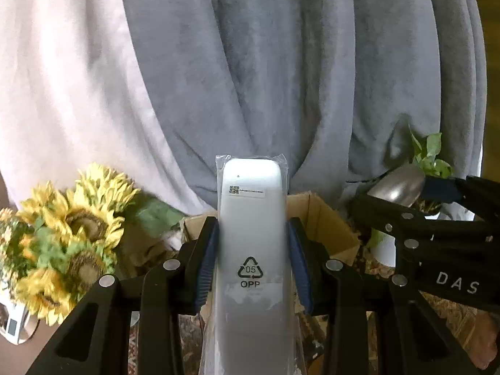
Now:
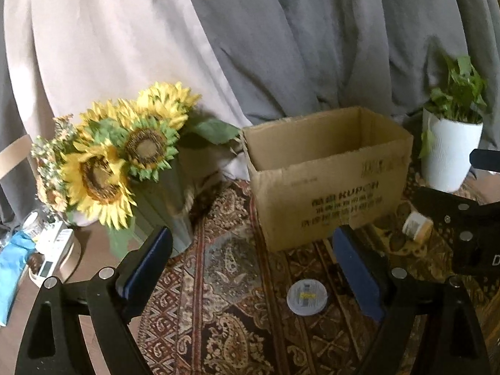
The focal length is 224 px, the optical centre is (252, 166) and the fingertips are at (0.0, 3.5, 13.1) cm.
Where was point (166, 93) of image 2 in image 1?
[101, 194]
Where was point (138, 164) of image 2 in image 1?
[82, 291]
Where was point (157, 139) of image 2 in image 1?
[96, 264]
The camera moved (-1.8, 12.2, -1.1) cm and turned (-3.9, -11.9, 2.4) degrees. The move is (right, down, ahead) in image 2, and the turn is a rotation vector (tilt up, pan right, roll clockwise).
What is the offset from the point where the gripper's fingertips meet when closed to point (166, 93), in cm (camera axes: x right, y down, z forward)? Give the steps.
In image 1: (101, 194)
Lens distortion: too large to triangulate
Depth by eye ≈ 28.0 cm
Right of the camera ≈ -11.9 cm
Down from the camera ≈ -10.0 cm
From the fingertips = (right, down, depth) − fingertips = (-11.9, -10.0, 28.0) − (0.0, 3.5, 13.1) = (-11.9, -13.5, 14.9) cm
Between the fingers? no
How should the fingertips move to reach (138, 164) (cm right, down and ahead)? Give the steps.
In image 1: (82, 291)
Lens distortion: too large to triangulate
Depth by eye ≈ 20.0 cm
Right of the camera ≈ -11.3 cm
Down from the camera ≈ -0.2 cm
From the fingertips = (right, down, depth) − fingertips = (-11.3, -0.2, 20.0) − (0.0, 3.5, 13.1) = (-11.3, -3.7, 6.9) cm
Between the fingers? no
